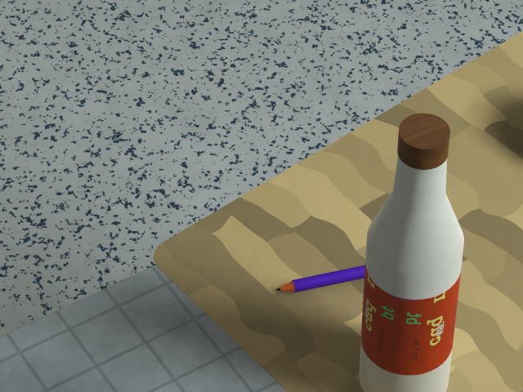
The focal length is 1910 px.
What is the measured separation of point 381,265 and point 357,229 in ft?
0.676

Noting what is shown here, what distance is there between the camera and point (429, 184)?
1.123 meters

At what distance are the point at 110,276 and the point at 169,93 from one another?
33.9cm

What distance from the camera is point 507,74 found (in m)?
1.484

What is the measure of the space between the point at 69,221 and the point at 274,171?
27.8cm

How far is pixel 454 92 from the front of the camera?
1470 mm

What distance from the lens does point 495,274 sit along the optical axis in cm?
134.1

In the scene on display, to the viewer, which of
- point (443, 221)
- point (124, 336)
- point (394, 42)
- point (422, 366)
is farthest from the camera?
point (394, 42)

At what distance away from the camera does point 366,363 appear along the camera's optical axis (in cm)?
124.6

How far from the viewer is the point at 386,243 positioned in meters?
1.158

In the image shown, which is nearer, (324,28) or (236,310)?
(236,310)

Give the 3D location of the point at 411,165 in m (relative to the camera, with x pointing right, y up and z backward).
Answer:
(0.088, 0.018, -1.114)

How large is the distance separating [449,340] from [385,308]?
60 millimetres

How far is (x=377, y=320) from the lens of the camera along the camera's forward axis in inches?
47.42

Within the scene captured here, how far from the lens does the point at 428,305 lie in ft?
3.872

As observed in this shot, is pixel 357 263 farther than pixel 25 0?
No

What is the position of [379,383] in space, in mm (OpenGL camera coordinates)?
(77, -122, -1245)
